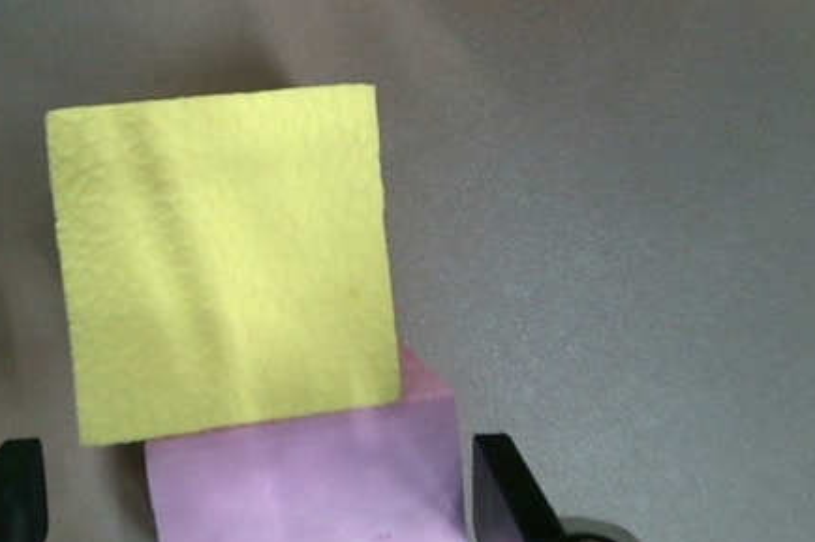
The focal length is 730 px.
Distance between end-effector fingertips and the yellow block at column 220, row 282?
Approximately 0.054 m.
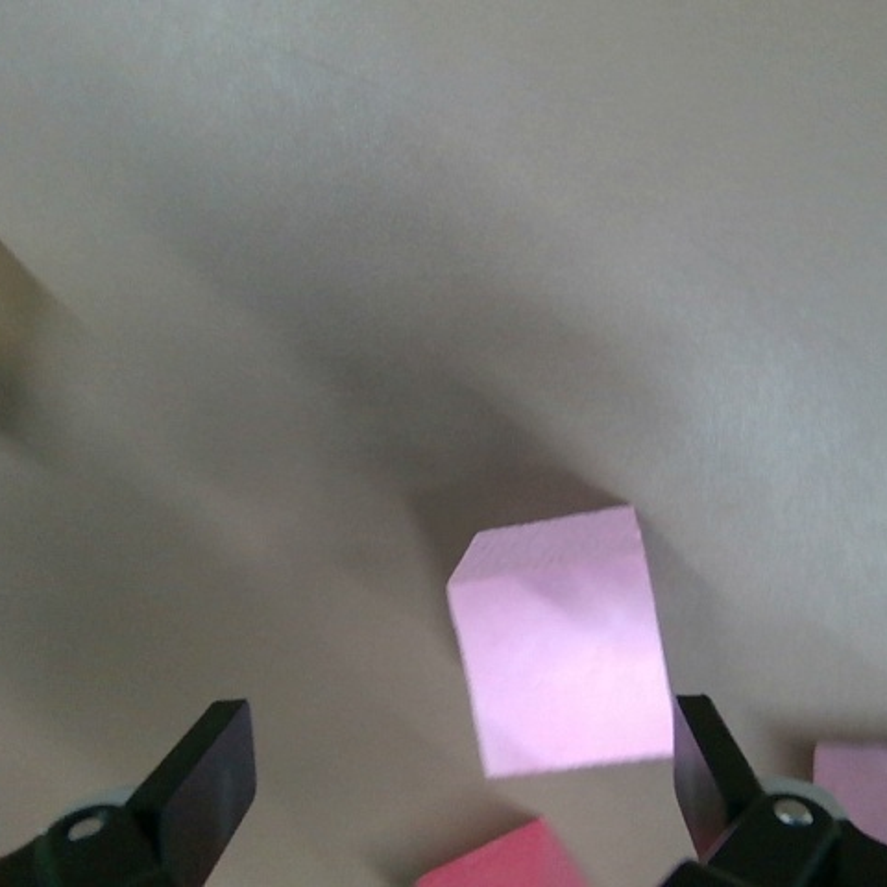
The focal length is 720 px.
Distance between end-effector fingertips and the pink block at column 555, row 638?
Approximately 0.053 m.
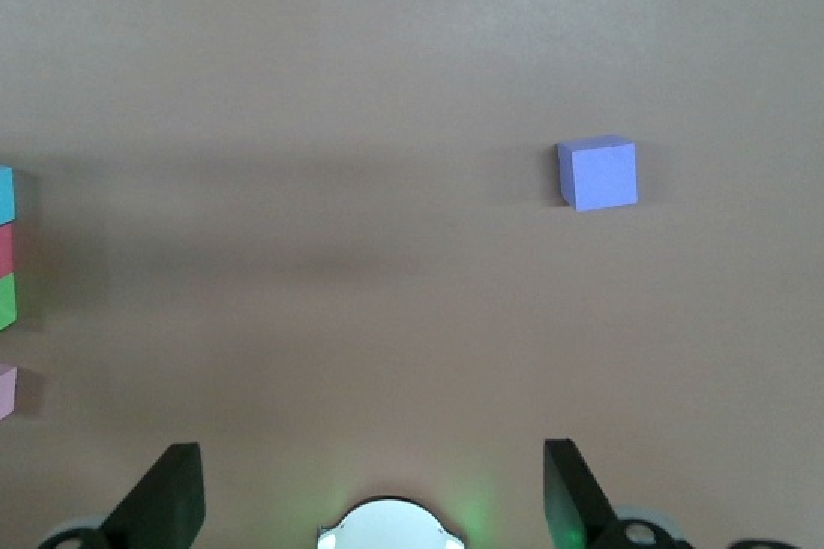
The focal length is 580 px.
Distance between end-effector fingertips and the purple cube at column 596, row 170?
Approximately 0.449 m.
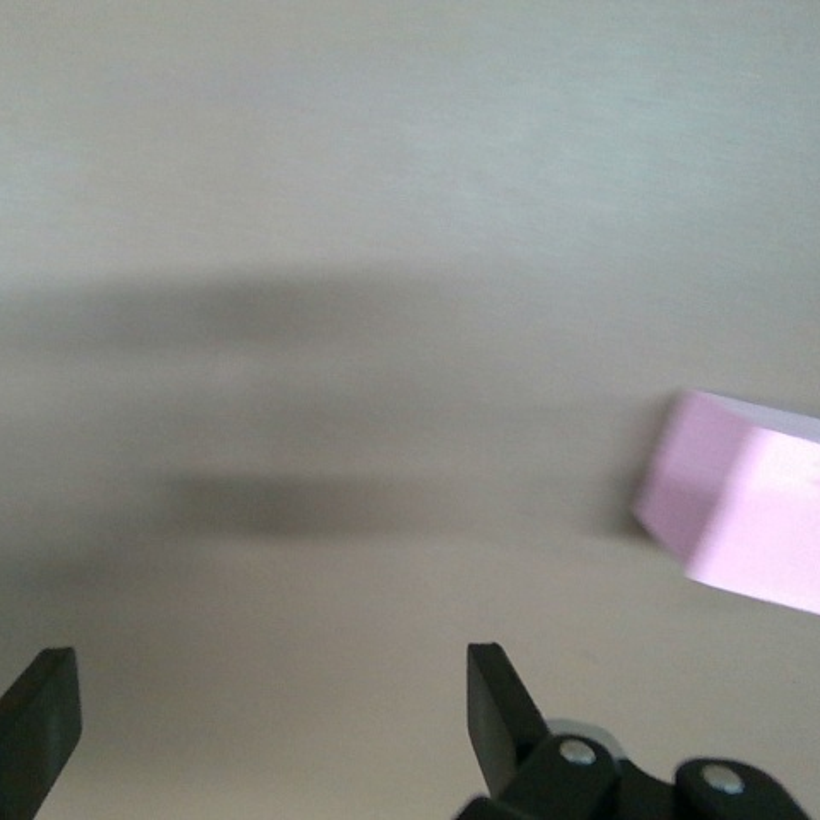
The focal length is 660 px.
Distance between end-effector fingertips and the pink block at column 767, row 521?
Approximately 0.179 m.
